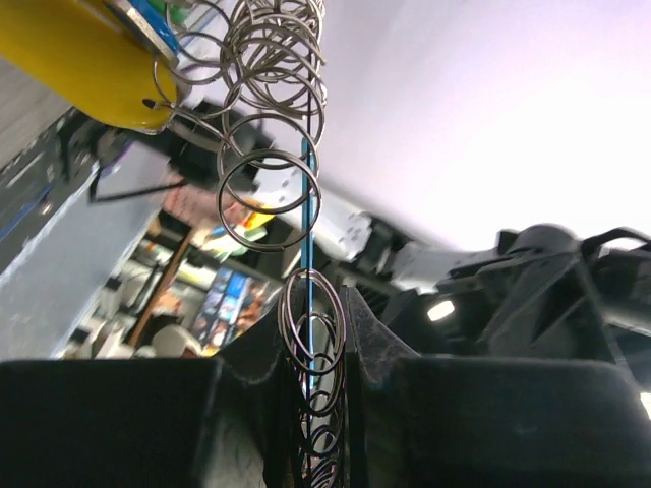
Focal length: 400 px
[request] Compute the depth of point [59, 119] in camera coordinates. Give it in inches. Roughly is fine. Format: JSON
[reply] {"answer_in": 12}
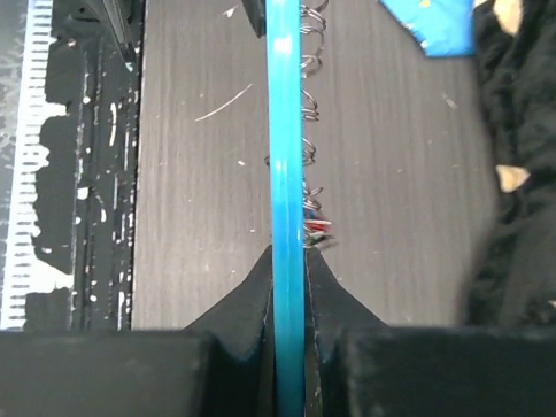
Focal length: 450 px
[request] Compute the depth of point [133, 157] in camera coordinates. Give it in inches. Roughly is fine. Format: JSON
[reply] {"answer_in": 20}
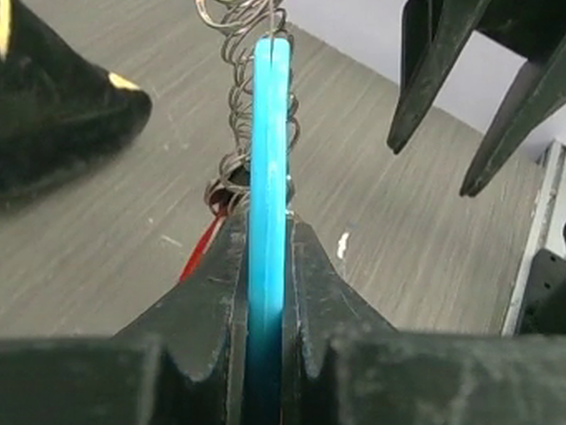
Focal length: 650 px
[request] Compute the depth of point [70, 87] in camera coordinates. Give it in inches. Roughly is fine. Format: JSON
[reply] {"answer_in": 18}
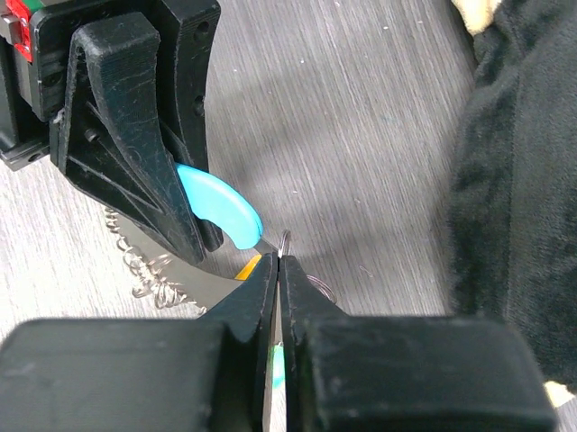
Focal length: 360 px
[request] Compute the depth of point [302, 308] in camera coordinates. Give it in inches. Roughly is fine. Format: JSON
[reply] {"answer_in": 3}
